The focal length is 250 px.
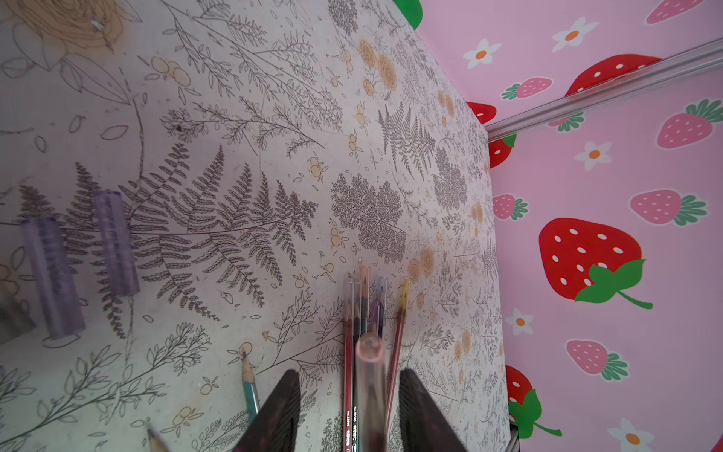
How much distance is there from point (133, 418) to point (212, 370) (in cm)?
3.5

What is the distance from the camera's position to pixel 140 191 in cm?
13.0

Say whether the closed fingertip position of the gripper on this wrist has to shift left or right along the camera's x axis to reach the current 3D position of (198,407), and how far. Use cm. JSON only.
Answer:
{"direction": "left", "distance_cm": 8.4}

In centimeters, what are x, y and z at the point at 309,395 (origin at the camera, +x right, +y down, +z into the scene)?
(-3.2, 11.3, 18.9)

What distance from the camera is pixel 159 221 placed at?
134 millimetres

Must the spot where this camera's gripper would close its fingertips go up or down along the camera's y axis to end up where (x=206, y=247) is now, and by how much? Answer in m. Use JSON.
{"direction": "up", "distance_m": 0.043}

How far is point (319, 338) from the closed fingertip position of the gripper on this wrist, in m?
0.112

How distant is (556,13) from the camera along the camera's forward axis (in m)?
0.406

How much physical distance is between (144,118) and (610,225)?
2.517ft

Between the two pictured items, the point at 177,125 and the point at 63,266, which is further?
the point at 177,125

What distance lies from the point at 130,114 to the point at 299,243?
0.118 m

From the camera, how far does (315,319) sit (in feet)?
0.657

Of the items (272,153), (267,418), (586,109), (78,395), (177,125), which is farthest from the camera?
(586,109)

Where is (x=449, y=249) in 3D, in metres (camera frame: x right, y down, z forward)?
(0.157, 0.023, 0.408)

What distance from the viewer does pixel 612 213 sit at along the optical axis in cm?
53.2

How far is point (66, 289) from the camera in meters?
0.108

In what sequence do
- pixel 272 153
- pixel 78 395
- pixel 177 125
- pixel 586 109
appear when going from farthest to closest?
1. pixel 586 109
2. pixel 272 153
3. pixel 177 125
4. pixel 78 395

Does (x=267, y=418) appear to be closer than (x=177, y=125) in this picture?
Yes

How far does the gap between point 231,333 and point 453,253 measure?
1.180 feet

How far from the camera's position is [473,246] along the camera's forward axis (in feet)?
1.613

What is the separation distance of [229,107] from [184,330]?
131 millimetres

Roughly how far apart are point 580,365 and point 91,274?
2.595ft

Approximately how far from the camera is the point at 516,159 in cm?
66.3

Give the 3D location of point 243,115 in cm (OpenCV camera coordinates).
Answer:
(-7.5, -7.7, 17.4)

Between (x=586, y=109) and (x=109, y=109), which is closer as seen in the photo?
(x=109, y=109)

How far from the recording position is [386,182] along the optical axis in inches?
11.57

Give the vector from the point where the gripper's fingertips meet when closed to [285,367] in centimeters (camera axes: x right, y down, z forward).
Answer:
(-4.7, 3.7, 8.3)
